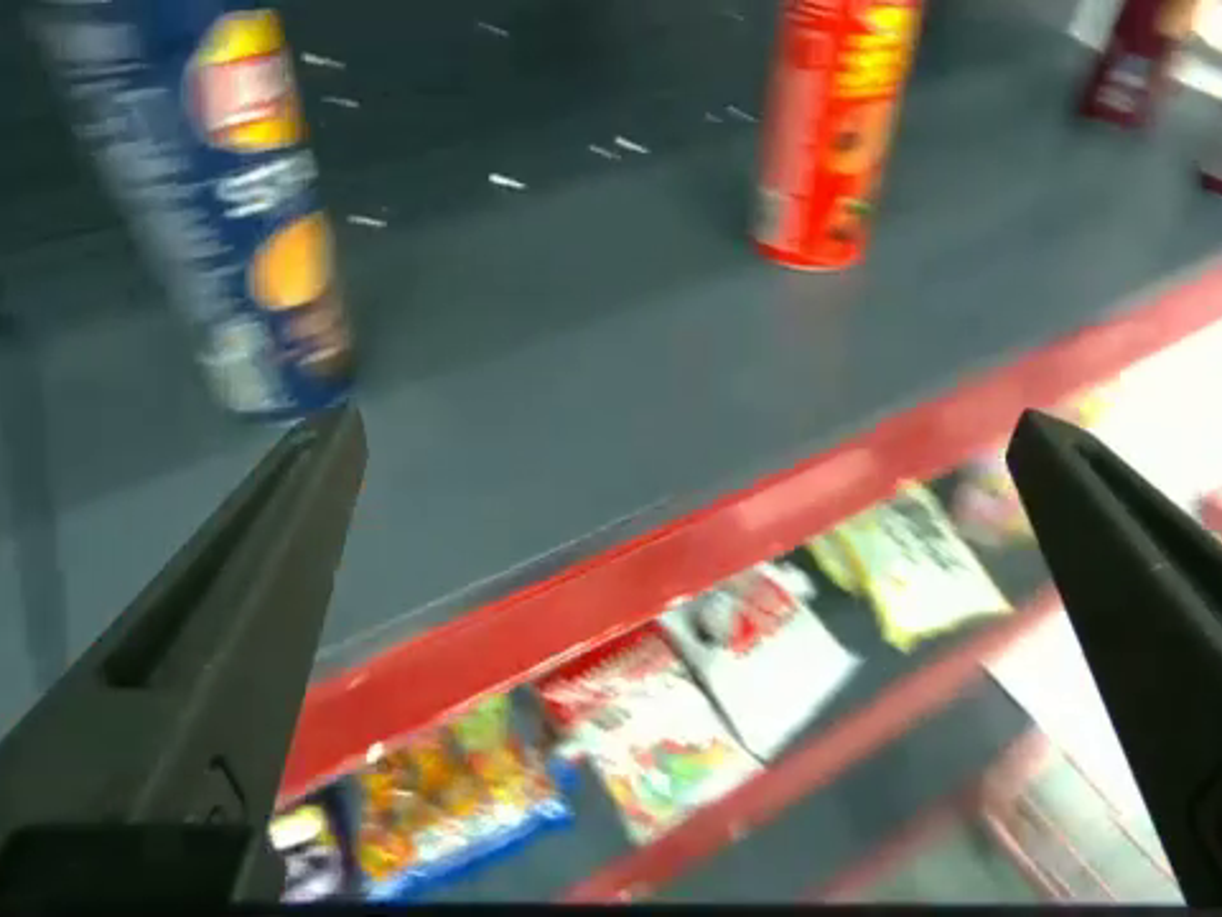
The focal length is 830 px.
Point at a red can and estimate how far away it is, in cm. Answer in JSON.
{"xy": [828, 128], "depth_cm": 44.2}
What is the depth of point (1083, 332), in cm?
45.7
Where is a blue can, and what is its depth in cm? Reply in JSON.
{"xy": [225, 207], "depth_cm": 33.5}
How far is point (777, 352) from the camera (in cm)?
44.6
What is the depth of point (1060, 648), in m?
1.250
